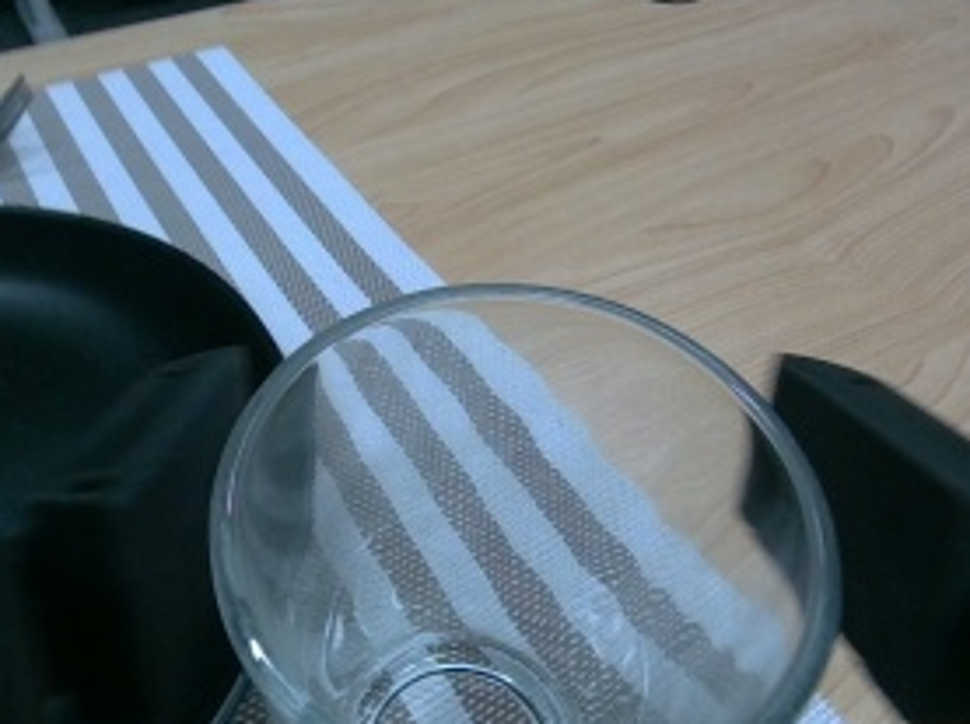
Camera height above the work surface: 0.177m
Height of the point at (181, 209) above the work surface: 0.000m
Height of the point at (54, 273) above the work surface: 0.017m
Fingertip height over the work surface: 0.086m
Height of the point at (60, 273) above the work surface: 0.017m
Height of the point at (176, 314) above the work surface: 0.019m
